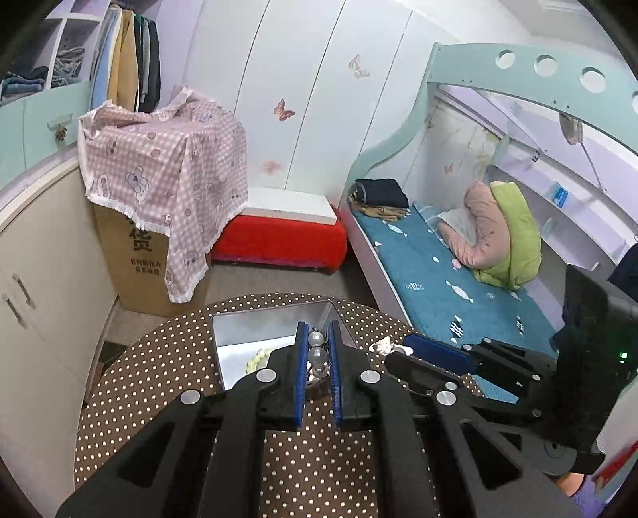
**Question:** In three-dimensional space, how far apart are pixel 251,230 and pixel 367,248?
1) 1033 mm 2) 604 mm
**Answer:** 2) 604 mm

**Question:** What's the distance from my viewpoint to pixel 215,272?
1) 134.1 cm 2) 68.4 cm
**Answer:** 1) 134.1 cm

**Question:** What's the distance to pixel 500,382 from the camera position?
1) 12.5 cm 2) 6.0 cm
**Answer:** 1) 12.5 cm

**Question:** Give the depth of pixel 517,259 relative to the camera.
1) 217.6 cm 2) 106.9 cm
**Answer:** 2) 106.9 cm

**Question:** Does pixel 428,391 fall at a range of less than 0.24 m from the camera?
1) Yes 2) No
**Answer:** 1) Yes

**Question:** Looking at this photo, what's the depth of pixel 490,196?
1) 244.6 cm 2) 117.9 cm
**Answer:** 2) 117.9 cm

